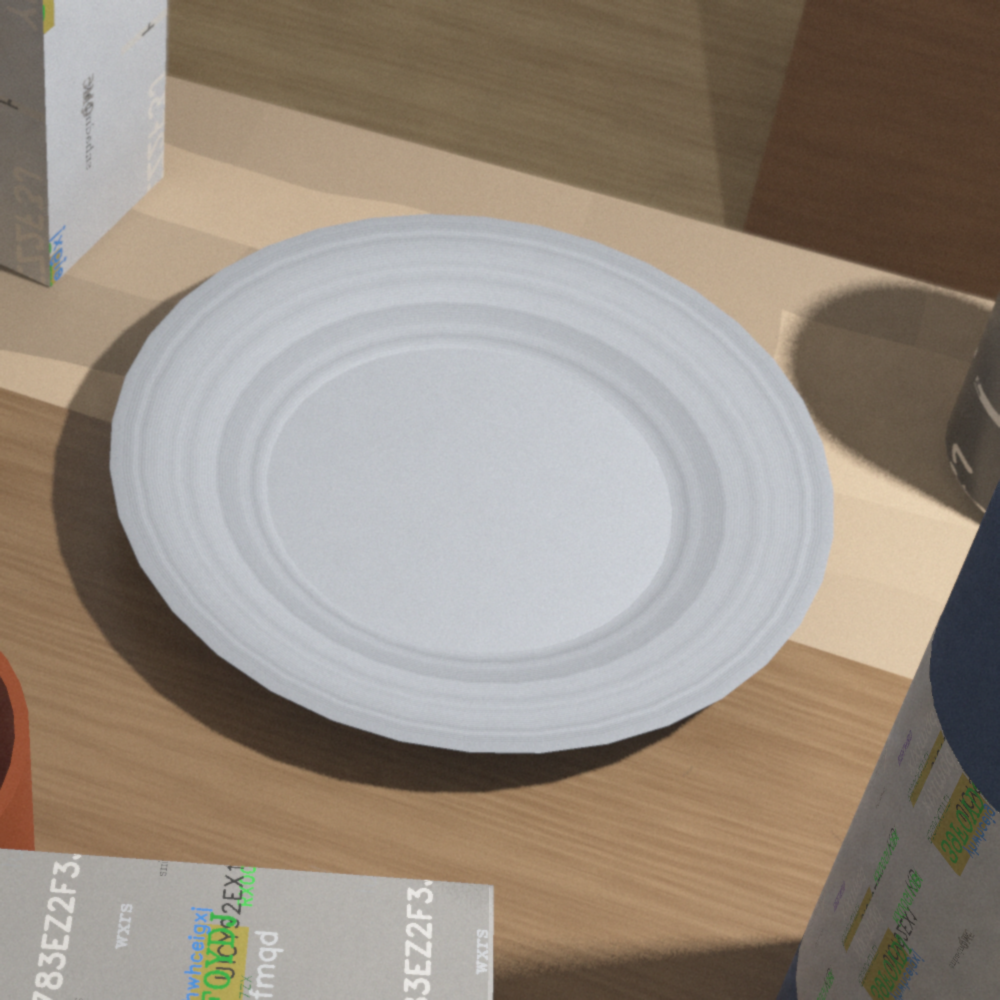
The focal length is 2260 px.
<question>If you stretched a string from the plate located at (x=472, y=483) straight to point (x=423, y=679), how long would it be? Reply in plain English.</question>
<answer>The plate located at (x=472, y=483) and point (x=423, y=679) sit about 3.1 inches from each other.</answer>
<question>Where along the depth axis is the plate located at (x=472, y=483), counting from the camera? Reply in plain English.</question>
<answer>Measured from the camera, the plate located at (x=472, y=483) is 25.9 inches away.</answer>
<question>Point (x=823, y=554) is how far from the camera? Reply in plain English.</question>
<answer>The camera is separated from point (x=823, y=554) by 25.1 inches.</answer>
<question>Depth reading at point (x=474, y=491)? Reply in plain English.</question>
<answer>Point (x=474, y=491) has a depth from the camera of 25.9 inches.</answer>
<question>Can you tell how far point (x=724, y=507) is from the camera? Reply in plain English.</question>
<answer>From where the picture was taken, point (x=724, y=507) is about 25.9 inches away.</answer>
